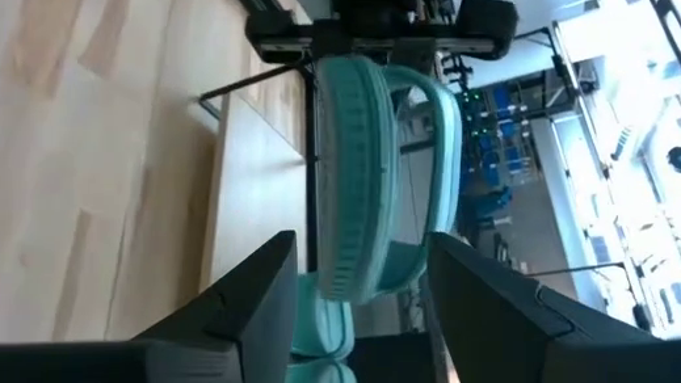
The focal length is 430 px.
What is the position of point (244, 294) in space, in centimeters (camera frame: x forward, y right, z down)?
(7.3, -1.6, 1.7)

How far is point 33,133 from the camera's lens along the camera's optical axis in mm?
317

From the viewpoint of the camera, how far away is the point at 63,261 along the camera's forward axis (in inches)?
12.65

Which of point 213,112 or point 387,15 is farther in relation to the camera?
point 213,112

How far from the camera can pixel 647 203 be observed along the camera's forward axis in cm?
402.5

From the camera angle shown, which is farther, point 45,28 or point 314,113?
point 314,113

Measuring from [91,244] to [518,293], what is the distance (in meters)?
0.360

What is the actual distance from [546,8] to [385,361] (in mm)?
3838

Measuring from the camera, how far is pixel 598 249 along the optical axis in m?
4.095

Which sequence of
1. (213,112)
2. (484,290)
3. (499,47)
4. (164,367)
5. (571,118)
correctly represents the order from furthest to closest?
(571,118) > (213,112) > (499,47) > (484,290) > (164,367)

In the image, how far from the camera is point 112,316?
0.350 metres

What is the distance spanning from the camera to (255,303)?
0.069 meters

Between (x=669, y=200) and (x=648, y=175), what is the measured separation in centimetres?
28.7

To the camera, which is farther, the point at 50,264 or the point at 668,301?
the point at 668,301

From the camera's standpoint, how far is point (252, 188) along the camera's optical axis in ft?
1.651

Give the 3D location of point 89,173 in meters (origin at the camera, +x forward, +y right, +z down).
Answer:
(0.356, -0.212, -0.015)

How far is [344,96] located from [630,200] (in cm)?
479.4

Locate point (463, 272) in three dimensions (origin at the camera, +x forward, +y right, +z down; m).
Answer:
(0.083, 0.024, 0.015)

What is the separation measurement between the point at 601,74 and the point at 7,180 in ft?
16.840

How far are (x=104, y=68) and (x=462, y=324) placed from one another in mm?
413

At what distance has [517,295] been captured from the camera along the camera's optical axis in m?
0.071

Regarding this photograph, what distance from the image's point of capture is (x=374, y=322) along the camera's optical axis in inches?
131.91

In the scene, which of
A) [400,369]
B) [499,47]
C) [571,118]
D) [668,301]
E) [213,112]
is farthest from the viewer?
[571,118]
